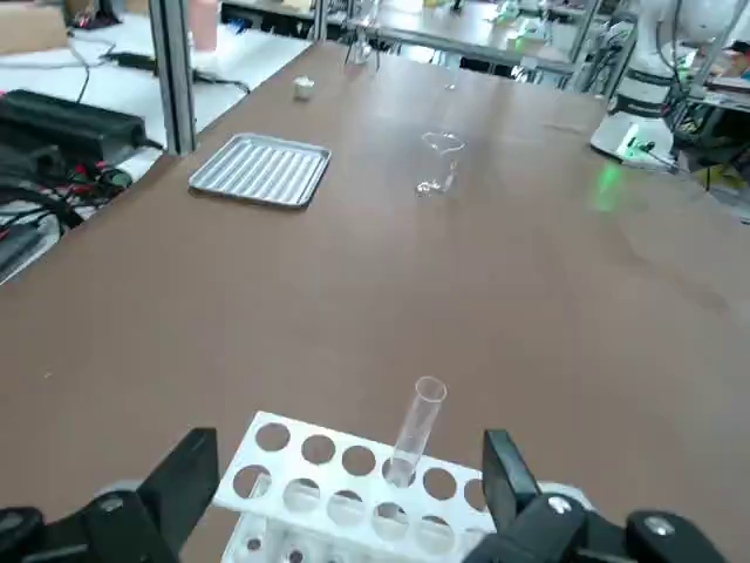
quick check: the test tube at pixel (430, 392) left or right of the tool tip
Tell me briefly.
Right, that's it.
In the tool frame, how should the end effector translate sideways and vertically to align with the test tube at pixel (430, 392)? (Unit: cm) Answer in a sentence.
It's 3.8cm right and 2.7cm down in the gripper's frame.
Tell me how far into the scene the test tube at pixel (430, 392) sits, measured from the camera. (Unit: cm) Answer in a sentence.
That's 27.3cm.
